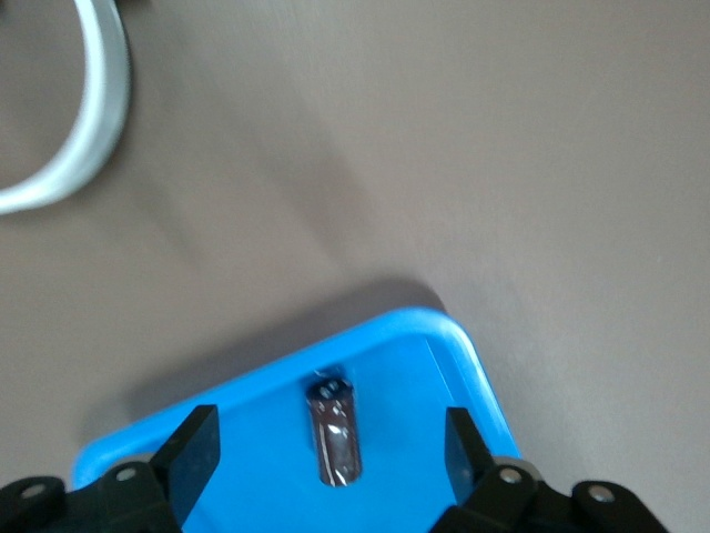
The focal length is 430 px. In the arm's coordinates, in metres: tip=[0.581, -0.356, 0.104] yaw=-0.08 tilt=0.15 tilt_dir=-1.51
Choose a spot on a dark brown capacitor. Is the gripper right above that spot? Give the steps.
Dark brown capacitor: pixel (331, 399)
Spot straight below the gripper: (336, 351)
Offset right in the image ≈ -0.004 m
Offset up in the image ≈ -0.034 m
Image right, in the arm's axes = (cos(yaw), sin(yaw)) = (cos(-0.08), sin(-0.08)) = (0.997, -0.080)
Image up, in the arm's axes = (-sin(yaw), cos(yaw)) = (0.080, 0.997)
Move = offset right × image right + offset up × image up = -0.004 × (0.997, -0.080) + (-0.034) × (0.080, 0.997) = (-0.007, -0.034) m
New position = tip + move = (0.581, -0.356) + (-0.007, -0.034) = (0.574, -0.390) m
Length of the move = √((-0.007)² + (-0.034)²) = 0.035 m
Lined up (within 0.02 m)? 0.035 ≥ 0.02, so no
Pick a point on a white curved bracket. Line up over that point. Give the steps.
White curved bracket: pixel (97, 128)
Spot straight below the gripper: (336, 351)
Offset right in the image ≈ -0.121 m
Offset up in the image ≈ 0.121 m
Image right, in the arm's axes = (cos(yaw), sin(yaw)) = (cos(-0.08), sin(-0.08)) = (0.997, -0.080)
Image up, in the arm's axes = (-sin(yaw), cos(yaw)) = (0.080, 0.997)
Move = offset right × image right + offset up × image up = -0.121 × (0.997, -0.080) + 0.121 × (0.080, 0.997) = (-0.111, 0.130) m
New position = tip + move = (0.581, -0.356) + (-0.111, 0.130) = (0.470, -0.226) m
Length of the move = √((-0.111)² + 0.130²) = 0.171 m
Lined up already (within 0.02 m)? 0.171 ≥ 0.02, so no
